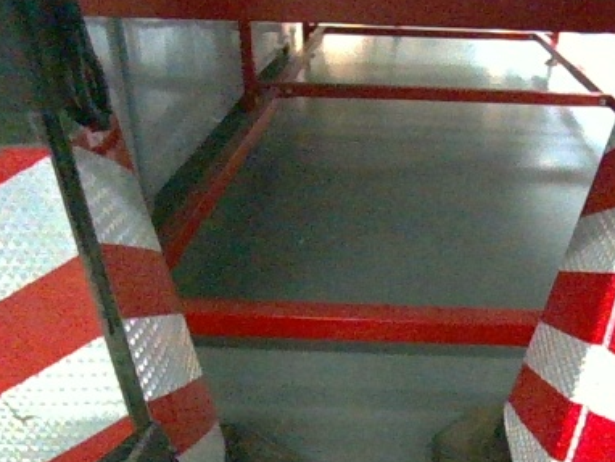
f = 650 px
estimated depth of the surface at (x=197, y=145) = 165.1 cm
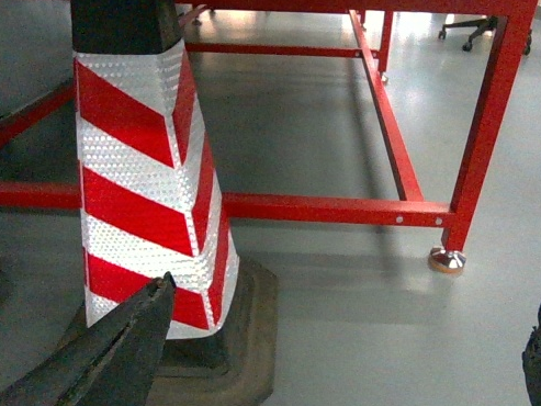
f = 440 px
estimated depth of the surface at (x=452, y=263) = 90.1 cm
